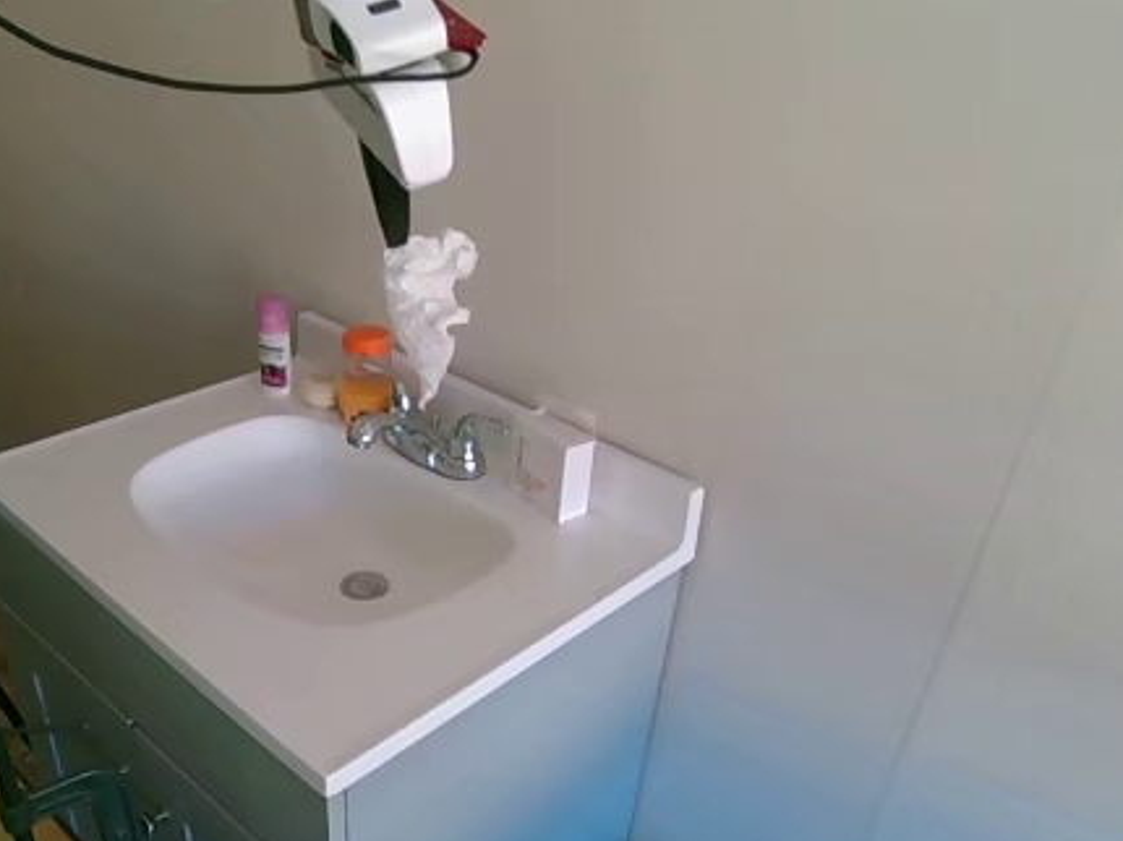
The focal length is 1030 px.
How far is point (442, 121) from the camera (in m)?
0.678
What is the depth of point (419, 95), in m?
0.664
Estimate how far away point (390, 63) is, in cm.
65.0
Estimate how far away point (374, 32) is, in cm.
64.4
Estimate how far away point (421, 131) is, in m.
0.677
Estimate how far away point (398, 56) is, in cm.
64.8
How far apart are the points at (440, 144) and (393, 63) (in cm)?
6.0
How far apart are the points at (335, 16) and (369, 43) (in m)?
0.036
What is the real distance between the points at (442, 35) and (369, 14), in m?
0.048
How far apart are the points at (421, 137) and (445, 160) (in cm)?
2.4
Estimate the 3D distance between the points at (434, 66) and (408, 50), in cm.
2.3
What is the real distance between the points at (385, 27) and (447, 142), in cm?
8.0
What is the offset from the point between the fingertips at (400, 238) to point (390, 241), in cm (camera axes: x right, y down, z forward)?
-0.8, 0.6, -1.2
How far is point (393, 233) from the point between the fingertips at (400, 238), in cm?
1.8
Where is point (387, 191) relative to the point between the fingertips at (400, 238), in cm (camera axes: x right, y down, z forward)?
-0.8, -2.0, -5.2
